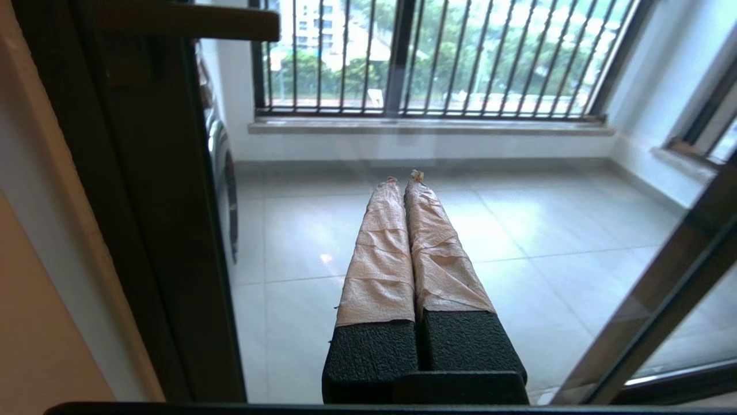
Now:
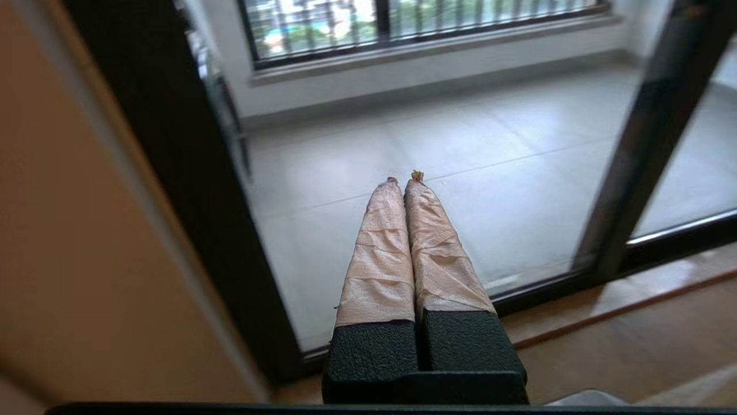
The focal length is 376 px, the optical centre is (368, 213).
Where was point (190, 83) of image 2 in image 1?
[202, 226]
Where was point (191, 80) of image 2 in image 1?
[204, 224]
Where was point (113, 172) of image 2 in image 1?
[85, 336]
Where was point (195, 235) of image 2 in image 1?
[166, 367]
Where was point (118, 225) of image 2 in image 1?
[76, 383]
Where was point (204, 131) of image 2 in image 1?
[205, 272]
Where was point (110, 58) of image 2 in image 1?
[113, 196]
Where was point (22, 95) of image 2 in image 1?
out of view
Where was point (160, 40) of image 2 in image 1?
[179, 183]
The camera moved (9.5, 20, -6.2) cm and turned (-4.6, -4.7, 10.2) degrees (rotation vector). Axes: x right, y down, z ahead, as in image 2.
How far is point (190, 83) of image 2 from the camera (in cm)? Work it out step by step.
In image 1: (202, 226)
Lens distortion: small
Corrected for the turn = (202, 226) rotated by (4.6, 4.7, -10.2) degrees = (240, 222)
Disparity in y = 222 − 83 = 139 px
Pixels from centre = 222 − 213 = 9 px
Depth = (focal length × move down − pixels from centre × move ahead) / disparity = (376 × 20 − 9 × (-6.2)) / 139 = (7520 − (-55.8)) / 139 = 7575.8 / 139 = 54.5 cm
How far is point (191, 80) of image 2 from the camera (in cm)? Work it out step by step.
In image 1: (204, 224)
Lens distortion: small
Corrected for the turn = (204, 224) rotated by (4.6, 4.7, -10.2) degrees = (241, 219)
Disparity in y = 219 − 80 = 139 px
Pixels from centre = 219 − 213 = 6 px
Depth = (focal length × move down − pixels from centre × move ahead) / disparity = (376 × 20 − 6 × (-6.2)) / 139 = (7520 − (-37.2)) / 139 = 7557.2 / 139 = 54.4 cm
